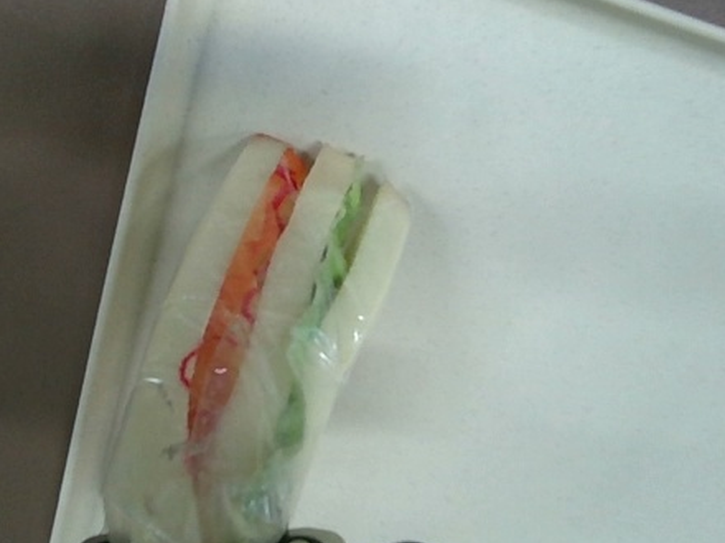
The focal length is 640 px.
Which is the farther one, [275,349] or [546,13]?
[546,13]

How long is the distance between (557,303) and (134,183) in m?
0.14

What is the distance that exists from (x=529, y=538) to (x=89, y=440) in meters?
0.17

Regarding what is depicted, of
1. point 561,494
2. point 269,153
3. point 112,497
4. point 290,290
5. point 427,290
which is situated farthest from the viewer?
point 561,494

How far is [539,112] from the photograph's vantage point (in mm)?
196

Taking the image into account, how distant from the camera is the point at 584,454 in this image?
0.776 feet

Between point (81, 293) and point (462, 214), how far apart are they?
127 mm

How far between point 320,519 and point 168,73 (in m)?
0.17

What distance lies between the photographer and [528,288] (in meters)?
0.21

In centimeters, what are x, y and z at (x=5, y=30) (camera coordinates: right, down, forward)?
(-10.5, -7.1, 17.8)

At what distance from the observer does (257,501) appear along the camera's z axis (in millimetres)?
117

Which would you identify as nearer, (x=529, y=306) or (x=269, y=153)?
(x=269, y=153)

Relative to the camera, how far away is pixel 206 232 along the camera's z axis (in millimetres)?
154

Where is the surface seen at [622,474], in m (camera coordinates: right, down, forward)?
(0.093, 0.073, 0.240)

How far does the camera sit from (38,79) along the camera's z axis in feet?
0.60

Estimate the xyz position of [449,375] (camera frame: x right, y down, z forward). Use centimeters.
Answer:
(2.9, 3.6, 22.3)

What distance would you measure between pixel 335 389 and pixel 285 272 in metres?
0.03

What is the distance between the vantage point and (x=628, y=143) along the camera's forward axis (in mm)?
201

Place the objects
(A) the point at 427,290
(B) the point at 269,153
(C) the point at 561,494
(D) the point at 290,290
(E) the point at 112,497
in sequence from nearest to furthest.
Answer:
(E) the point at 112,497 < (D) the point at 290,290 < (B) the point at 269,153 < (A) the point at 427,290 < (C) the point at 561,494

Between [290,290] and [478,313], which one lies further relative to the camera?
[478,313]

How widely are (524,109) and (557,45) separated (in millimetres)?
20

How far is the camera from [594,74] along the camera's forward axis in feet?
0.64

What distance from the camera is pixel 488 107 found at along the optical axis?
0.19 metres
